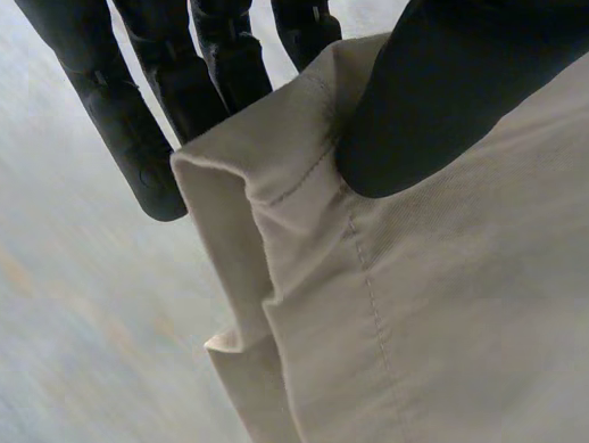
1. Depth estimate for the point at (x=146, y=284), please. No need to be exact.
Approximately 58 centimeters.
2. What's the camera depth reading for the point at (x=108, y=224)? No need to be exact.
The depth is 59 centimeters.
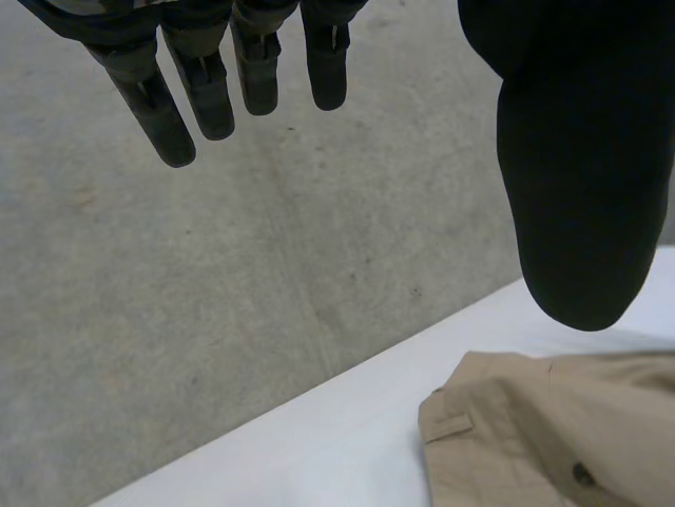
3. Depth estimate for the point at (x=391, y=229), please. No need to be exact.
Approximately 77 centimeters.
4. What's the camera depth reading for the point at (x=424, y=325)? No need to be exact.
The depth is 80 centimeters.
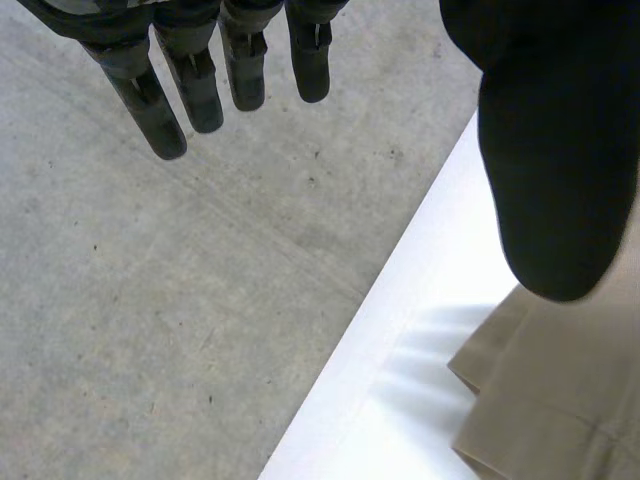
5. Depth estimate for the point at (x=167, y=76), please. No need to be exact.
Approximately 52 centimeters.
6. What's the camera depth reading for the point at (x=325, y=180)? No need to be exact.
The depth is 56 centimeters.
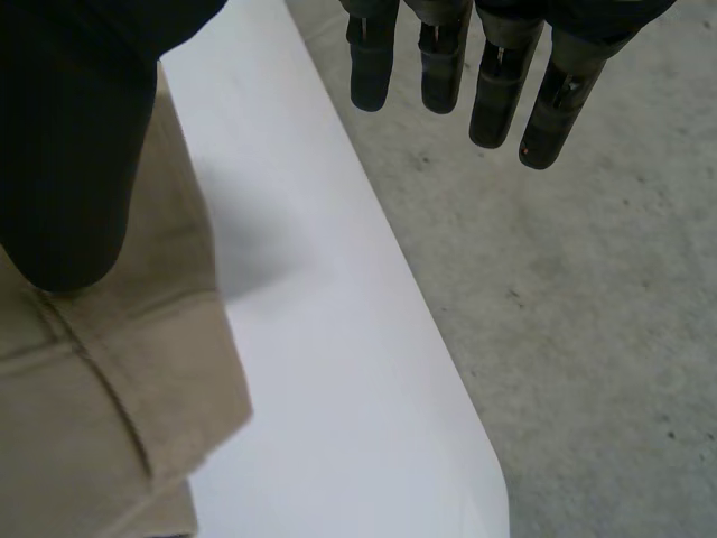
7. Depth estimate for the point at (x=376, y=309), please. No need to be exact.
Approximately 48 centimeters.
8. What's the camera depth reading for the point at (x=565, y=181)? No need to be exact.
The depth is 51 centimeters.
